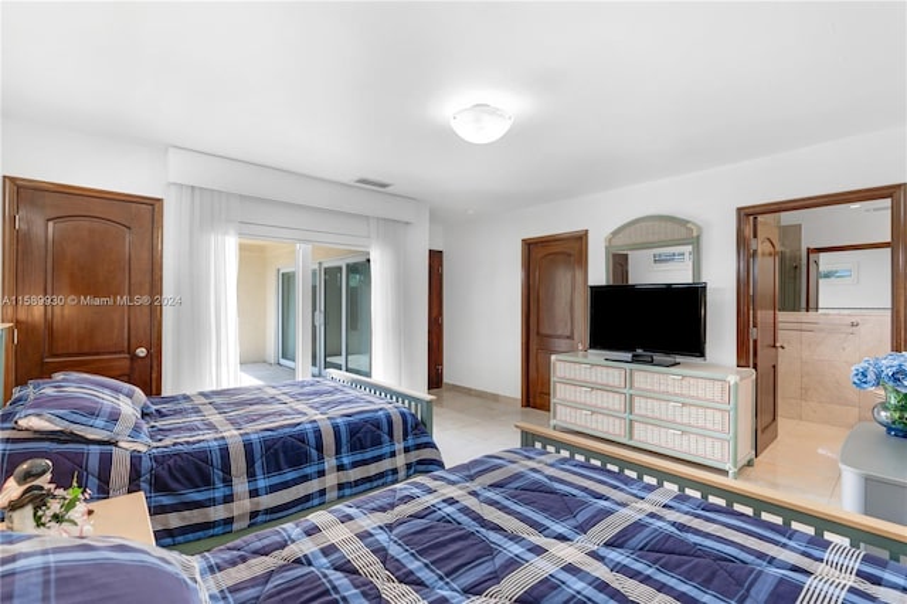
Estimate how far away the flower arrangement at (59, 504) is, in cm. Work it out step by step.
Edges: (75, 474), (75, 534)
Real span ≈ 13.7 cm
Span in the image = 534 - 474 = 60 px
Focal length ≈ 430 px
Depth = focal length · real span / span in the image = 430 · 13.7 / 60 = 98.2 cm
